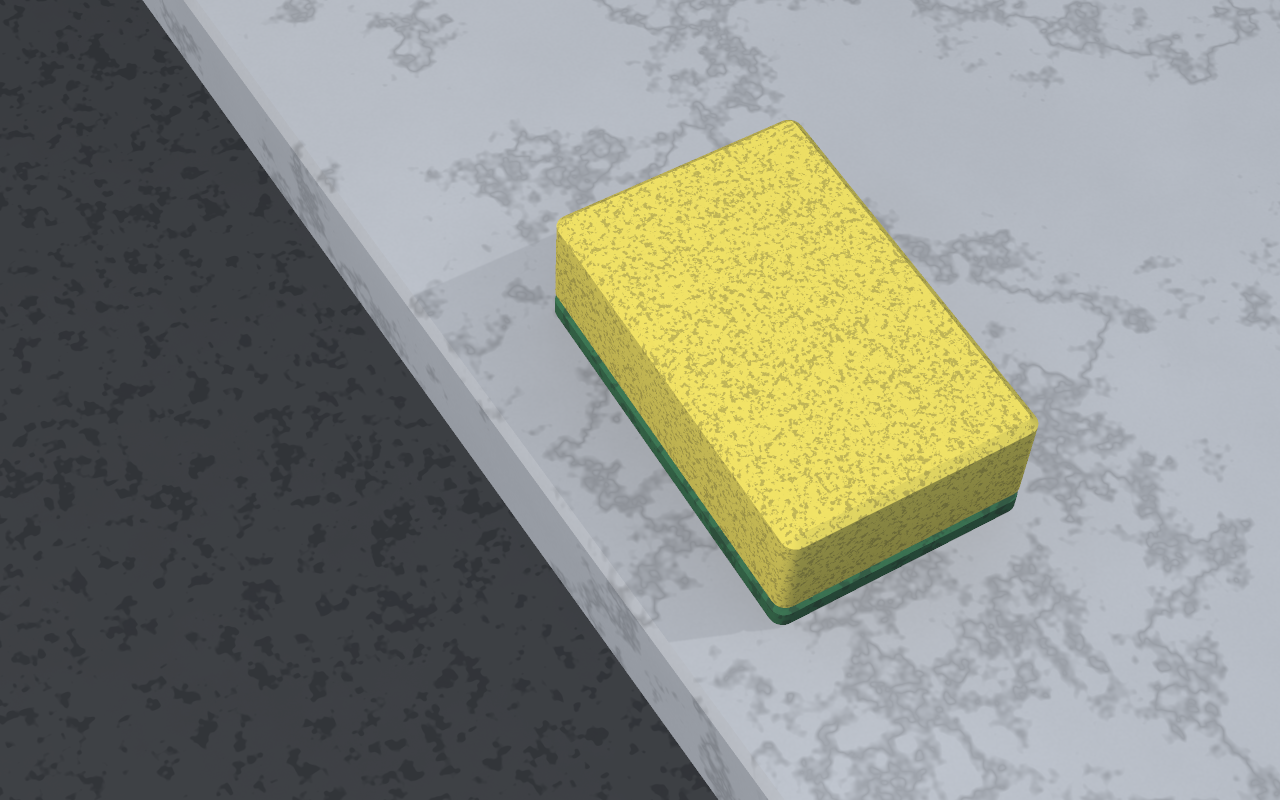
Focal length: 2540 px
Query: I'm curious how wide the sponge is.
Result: 67 mm
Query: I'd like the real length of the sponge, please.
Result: 98 mm
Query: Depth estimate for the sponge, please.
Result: 517 mm
